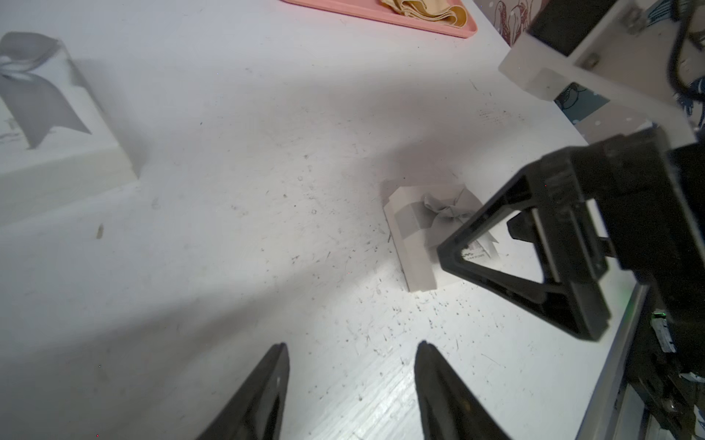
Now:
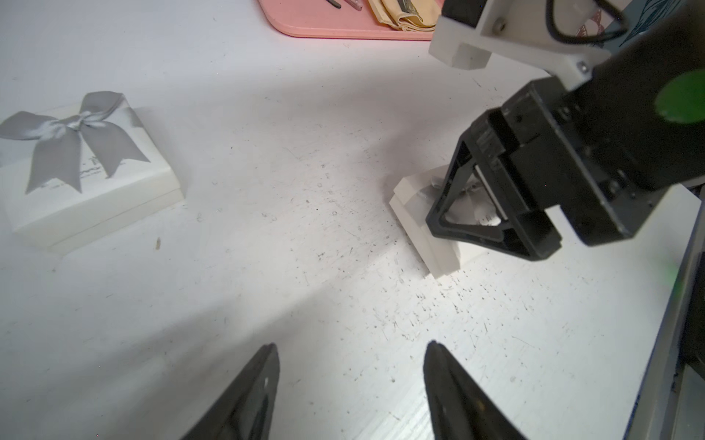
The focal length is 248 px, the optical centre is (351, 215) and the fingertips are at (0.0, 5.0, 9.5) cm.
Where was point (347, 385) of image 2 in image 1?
[311, 404]
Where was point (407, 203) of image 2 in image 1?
[397, 212]
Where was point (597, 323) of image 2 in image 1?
[559, 343]
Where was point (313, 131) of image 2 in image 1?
[298, 116]
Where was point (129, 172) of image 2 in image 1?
[61, 144]
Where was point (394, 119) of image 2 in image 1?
[388, 113]
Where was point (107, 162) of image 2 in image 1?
[30, 128]
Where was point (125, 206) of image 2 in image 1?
[57, 185]
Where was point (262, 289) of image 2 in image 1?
[225, 293]
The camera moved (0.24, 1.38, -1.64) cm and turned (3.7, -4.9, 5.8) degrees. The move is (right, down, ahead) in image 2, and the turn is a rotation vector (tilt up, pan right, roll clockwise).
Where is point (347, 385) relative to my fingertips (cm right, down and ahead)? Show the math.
In image 1: (311, 404)
Lens distortion: small
With the camera's turn undone = (311, 404) rotated by (-3.7, 4.9, -5.8) degrees = (352, 431)
Shift in y = 431 - 385 = 46 px
Pixels from centre = 431 - 215 = 216 px
Depth = (focal length × move down - pixels from centre × move ahead) / shift = (248 × 1.38 - 216 × (-1.64)) / 46 = (342.24 - (-354.24)) / 46 = 696.48 / 46 = 15.1 cm
Right of the camera ≈ -0.2 cm
Down from the camera ≈ 9.8 cm
From the fingertips = (right, down, depth) - fingertips = (-0.2, 9.8, 15.1) - (0.0, 5.0, 9.5) = (-0.2, 4.8, 5.6) cm
Between the fingers? no
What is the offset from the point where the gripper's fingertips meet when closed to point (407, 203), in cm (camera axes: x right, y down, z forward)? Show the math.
In image 1: (397, 212)
Lens distortion: small
With the camera's turn undone = (397, 212) rotated by (-3.7, 4.9, -5.8) degrees = (420, 222)
Shift in y = 222 - 203 = 19 px
Pixels from centre = 222 - 215 = 7 px
Depth = (focal length × move down - pixels from centre × move ahead) / shift = (248 × 1.38 - 7 × (-1.64)) / 19 = (342.24 - (-11.48)) / 19 = 353.72 / 19 = 18.6 cm
Right of the camera = (x - centre x) × depth / focal length = (407 - 351) × 18.6 / 248 = 4.2 cm
Down from the camera = (y - centre y) × depth / focal length = (203 - 215) × 18.6 / 248 = -0.9 cm
From the fingertips = (right, down, depth) - fingertips = (4.2, -0.9, 18.6) - (0.0, 5.0, 9.5) = (4.2, -5.9, 9.1) cm
Between the fingers? no
